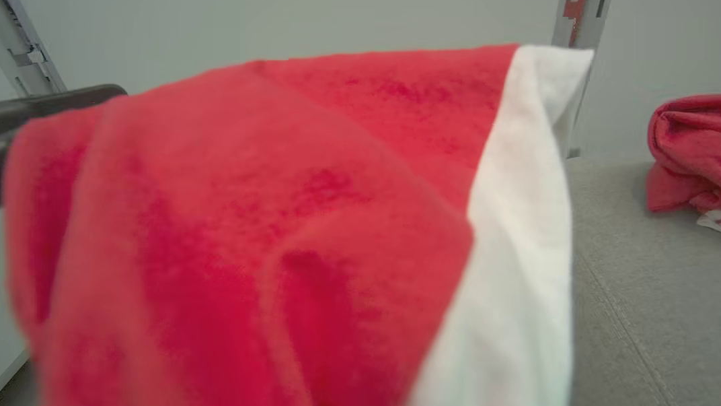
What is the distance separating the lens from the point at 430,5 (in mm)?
512

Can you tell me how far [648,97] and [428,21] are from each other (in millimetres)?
410

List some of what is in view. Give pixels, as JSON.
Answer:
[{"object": "garment", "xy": [247, 242]}]

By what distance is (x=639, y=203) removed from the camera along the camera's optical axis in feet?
0.926

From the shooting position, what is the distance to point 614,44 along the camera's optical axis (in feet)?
1.676

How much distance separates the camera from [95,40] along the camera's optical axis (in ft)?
1.888

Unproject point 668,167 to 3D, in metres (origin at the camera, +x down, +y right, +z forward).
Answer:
(-0.029, 0.254, 0.254)

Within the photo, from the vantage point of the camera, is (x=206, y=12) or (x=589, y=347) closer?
(x=589, y=347)

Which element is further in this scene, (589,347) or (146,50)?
(146,50)

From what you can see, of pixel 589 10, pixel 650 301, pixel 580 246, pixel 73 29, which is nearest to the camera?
pixel 650 301

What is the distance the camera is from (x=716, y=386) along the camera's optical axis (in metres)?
0.162

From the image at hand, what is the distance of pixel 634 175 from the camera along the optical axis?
316 mm

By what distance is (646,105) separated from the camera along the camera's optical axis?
0.555m

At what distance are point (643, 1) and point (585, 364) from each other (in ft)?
1.839

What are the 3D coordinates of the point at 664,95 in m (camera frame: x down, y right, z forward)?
(-0.189, 0.533, 0.542)

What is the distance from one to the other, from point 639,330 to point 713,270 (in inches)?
2.87

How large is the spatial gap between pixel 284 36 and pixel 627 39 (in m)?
0.556

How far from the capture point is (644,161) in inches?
13.14
